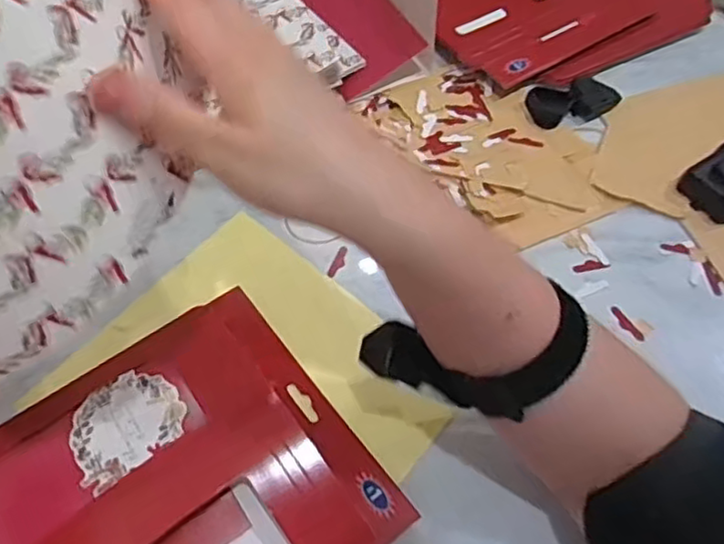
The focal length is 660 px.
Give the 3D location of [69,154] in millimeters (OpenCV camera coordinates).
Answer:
(-116, -46, 247)

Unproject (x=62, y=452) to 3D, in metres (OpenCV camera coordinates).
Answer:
(-0.181, 0.108, 0.389)

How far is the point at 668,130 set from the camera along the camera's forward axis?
0.642 metres

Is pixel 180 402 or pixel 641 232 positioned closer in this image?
pixel 180 402

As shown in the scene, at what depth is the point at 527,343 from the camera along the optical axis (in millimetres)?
316

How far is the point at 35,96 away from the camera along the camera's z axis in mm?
231

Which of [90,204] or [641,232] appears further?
[641,232]

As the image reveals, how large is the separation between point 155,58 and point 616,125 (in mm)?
505

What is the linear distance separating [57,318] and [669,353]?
0.407 metres

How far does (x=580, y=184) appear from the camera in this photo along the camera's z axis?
55.1 cm

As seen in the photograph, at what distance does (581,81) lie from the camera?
0.594 metres

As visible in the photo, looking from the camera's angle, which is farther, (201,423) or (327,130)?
(201,423)

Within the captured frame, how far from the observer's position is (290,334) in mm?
464

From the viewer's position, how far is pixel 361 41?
0.589 m

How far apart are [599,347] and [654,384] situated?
0.031m

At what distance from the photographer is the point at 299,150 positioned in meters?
0.259

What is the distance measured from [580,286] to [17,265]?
39.4cm

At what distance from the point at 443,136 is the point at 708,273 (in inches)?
8.60

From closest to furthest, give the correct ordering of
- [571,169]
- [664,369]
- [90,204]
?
[90,204] → [664,369] → [571,169]

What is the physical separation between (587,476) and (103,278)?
10.73 inches

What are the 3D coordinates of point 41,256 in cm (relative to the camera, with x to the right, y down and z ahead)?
(-13.0, -0.6, 25.5)

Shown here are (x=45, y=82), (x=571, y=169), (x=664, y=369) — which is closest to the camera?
(x=45, y=82)

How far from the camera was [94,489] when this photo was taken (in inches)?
14.96
